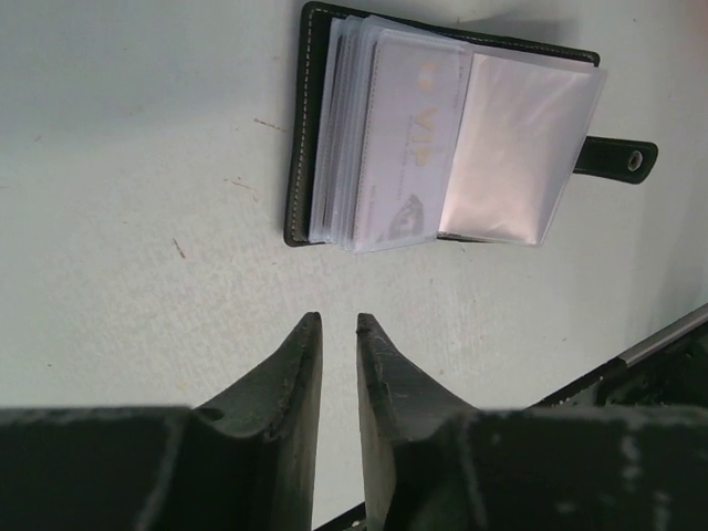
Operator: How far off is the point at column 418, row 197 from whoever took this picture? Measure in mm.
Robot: About 233 mm
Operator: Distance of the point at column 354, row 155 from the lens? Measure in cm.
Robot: About 20.3 cm
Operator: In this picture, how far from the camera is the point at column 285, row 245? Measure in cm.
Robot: About 23.2 cm
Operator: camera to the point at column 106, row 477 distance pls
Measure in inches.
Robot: About 1.2 in
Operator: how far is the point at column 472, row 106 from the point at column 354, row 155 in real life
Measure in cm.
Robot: About 7.1 cm
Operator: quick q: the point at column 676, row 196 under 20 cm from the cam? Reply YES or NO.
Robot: NO
